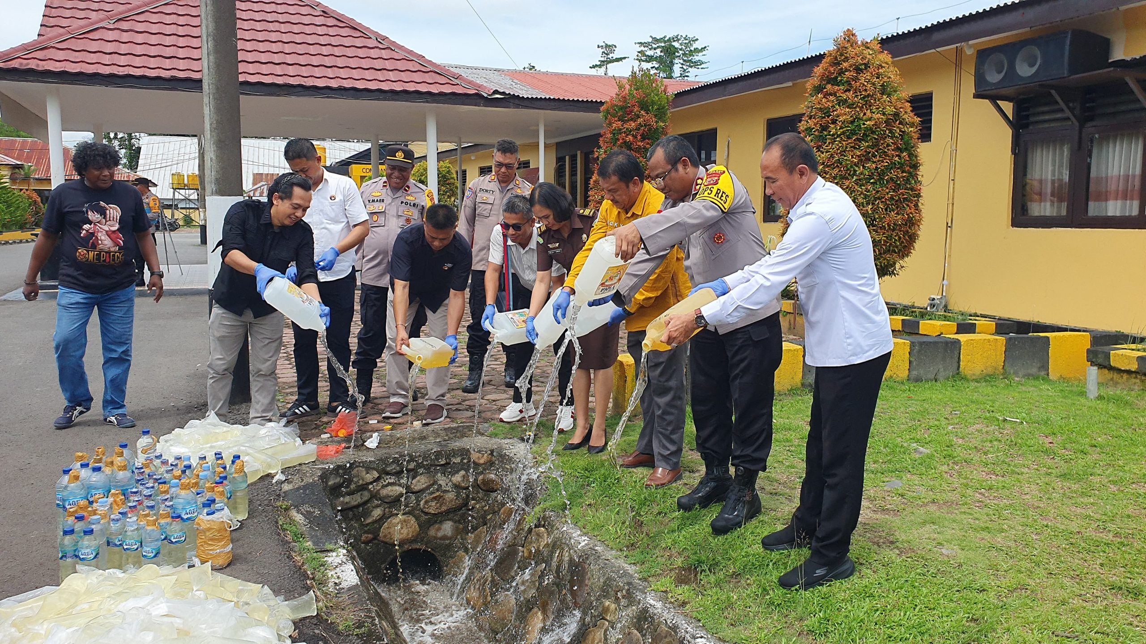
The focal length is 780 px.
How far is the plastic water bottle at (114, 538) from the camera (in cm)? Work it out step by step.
Opposite edges: (116, 514), (114, 568)
True size ≈ 23.2 cm
Apparent size = √((116 − 114)² + (568 − 514)²) = 54 px
Depth = focal length × true size ÷ apparent size = 780 × 23.2 ÷ 54 = 335.1 cm
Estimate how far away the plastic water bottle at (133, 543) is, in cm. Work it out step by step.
Opposite edges: (132, 516), (132, 568)
True size ≈ 21.9 cm
Apparent size = 568 − 516 = 52 px
Depth = focal length × true size ÷ apparent size = 780 × 21.9 ÷ 52 = 328.5 cm
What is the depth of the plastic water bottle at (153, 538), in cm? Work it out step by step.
Opposite edges: (152, 517), (152, 564)
True size ≈ 19.8 cm
Apparent size = 564 − 517 = 47 px
Depth = focal length × true size ÷ apparent size = 780 × 19.8 ÷ 47 = 328.6 cm
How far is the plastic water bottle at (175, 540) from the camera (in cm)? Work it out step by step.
Opposite edges: (174, 513), (174, 566)
True size ≈ 23.1 cm
Apparent size = 566 − 513 = 53 px
Depth = focal length × true size ÷ apparent size = 780 × 23.1 ÷ 53 = 340.0 cm
